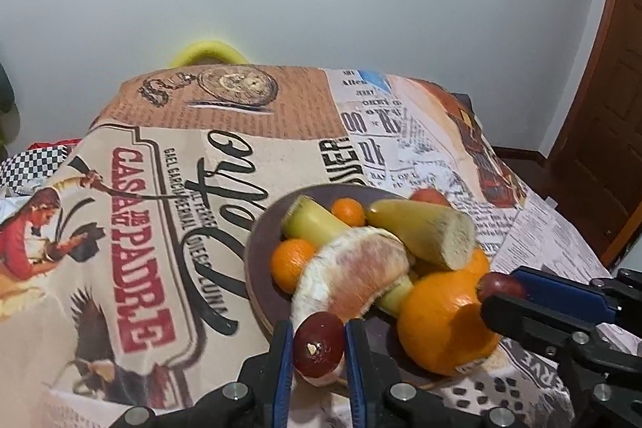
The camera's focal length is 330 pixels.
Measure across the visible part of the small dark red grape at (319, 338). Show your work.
True size ≈ 2.5 cm
Opposite edges: (319, 312), (319, 379)
Apparent size = 379 − 312 = 67 px
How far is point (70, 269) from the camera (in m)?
0.20
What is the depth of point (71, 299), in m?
0.18
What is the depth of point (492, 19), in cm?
111.4
